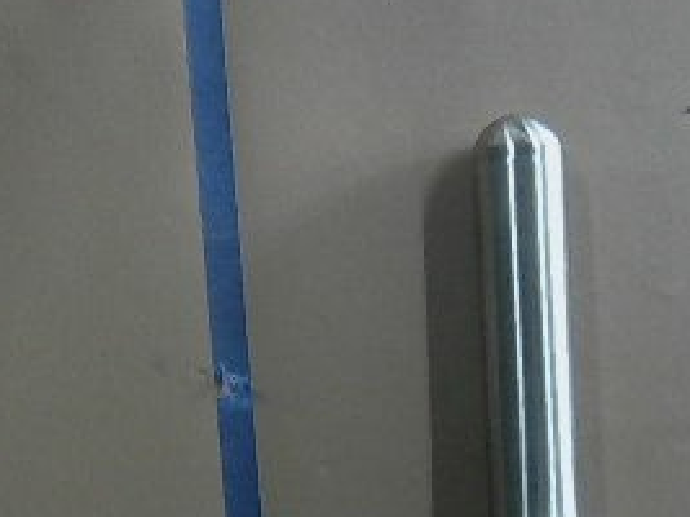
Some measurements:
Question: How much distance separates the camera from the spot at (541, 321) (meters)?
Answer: Estimated at 0.325 m.

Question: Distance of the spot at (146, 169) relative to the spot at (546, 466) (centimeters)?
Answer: Straight line: 13.5 cm.

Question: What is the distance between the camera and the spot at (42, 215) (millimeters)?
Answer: It's about 320 mm away.

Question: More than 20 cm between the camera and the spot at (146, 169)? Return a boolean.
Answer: true

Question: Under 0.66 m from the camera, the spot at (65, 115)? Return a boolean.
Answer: true

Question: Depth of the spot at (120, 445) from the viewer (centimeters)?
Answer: I'd estimate 32.4 cm.

